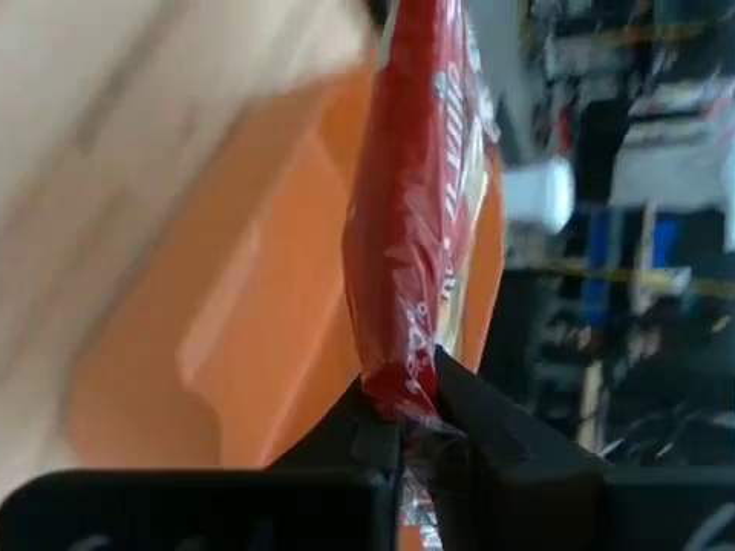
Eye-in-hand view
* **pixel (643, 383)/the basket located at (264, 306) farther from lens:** Pixel (643, 383)
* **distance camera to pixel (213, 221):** 0.25 meters
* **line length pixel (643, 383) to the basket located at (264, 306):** 2.73 meters
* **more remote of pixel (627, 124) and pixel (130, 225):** Pixel (627, 124)
